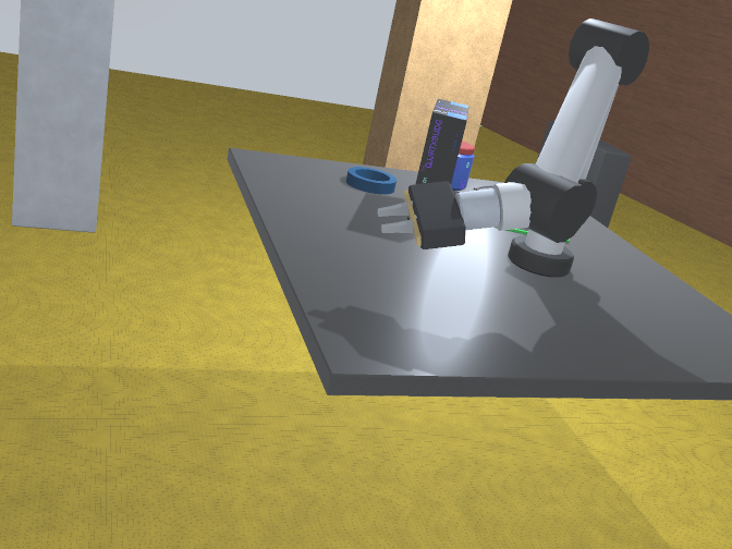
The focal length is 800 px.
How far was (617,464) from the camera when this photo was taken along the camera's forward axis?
227.9cm

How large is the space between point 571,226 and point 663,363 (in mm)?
248

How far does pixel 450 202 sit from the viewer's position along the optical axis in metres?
1.145

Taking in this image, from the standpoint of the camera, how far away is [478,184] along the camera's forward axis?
1904 millimetres

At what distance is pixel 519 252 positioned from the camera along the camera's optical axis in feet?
4.646

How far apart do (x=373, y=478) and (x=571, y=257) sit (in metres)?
0.865

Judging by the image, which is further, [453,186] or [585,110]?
[453,186]

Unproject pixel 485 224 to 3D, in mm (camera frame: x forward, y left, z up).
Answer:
(1142, -171, 71)

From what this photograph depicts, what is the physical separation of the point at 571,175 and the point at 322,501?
1.071 meters

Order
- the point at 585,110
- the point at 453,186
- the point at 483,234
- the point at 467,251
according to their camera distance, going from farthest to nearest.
the point at 453,186, the point at 483,234, the point at 467,251, the point at 585,110

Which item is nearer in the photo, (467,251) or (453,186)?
(467,251)

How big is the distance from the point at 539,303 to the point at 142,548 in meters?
0.962

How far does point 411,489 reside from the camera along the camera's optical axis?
6.525 ft

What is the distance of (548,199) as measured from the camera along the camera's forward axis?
1.106m

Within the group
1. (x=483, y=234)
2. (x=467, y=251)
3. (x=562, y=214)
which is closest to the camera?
(x=562, y=214)

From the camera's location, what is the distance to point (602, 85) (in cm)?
124.0

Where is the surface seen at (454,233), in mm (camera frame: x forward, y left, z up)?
(1107, -123, 57)

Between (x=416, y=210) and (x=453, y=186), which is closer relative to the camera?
(x=416, y=210)

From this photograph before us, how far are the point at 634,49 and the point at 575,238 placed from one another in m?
0.479

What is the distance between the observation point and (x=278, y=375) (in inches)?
93.15

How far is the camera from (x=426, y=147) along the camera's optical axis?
4.802 feet

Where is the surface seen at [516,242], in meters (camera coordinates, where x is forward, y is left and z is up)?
(1.439, -0.273, 0.058)

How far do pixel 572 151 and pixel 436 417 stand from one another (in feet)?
4.268
